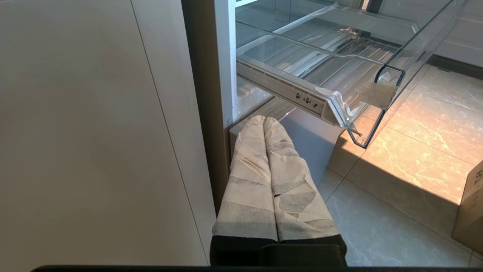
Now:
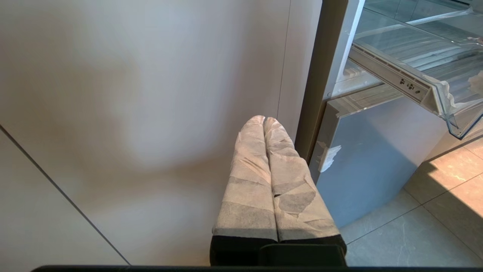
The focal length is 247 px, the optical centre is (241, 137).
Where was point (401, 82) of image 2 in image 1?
[297, 96]
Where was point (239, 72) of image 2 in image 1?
[97, 138]
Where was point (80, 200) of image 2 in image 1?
out of view
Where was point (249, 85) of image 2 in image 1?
[121, 146]
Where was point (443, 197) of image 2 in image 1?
[358, 165]
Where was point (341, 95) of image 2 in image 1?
[243, 117]
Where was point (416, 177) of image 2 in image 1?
[334, 154]
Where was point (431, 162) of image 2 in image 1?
[341, 136]
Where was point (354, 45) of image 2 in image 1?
[239, 62]
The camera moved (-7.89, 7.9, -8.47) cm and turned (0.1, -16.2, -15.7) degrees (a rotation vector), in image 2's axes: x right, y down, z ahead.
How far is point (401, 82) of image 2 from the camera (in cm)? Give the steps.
In image 1: (297, 96)
Lens distortion: small
Without the rotation = (297, 96) rotated by (-0.1, 16.2, 15.7) degrees = (387, 121)
Disparity in y = 121 - 82 = 39 px
Pixels from centre = 121 - 137 = -16 px
Depth = (focal length × move down - pixels from centre × move ahead) / disparity = (247 × 7.9 - (-16) × (-8.47)) / 39 = (1951.3 - 135.52) / 39 = 1815.78 / 39 = 46.6 cm
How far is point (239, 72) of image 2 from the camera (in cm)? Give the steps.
In image 1: (97, 138)
Lens distortion: small
Without the rotation = (97, 138) rotated by (-0.1, 16.2, 15.7) degrees = (183, 112)
Disparity in x = 183 - 239 = -56 px
Pixels from centre = 183 - 241 = -58 px
Depth = (focal length × move right - pixels from centre × move ahead) / disparity = (247 × (-7.89) - (-58) × (-8.47)) / (-56) = (-1948.83 - 491.26) / (-56) = -2440.09 / (-56) = 43.6 cm
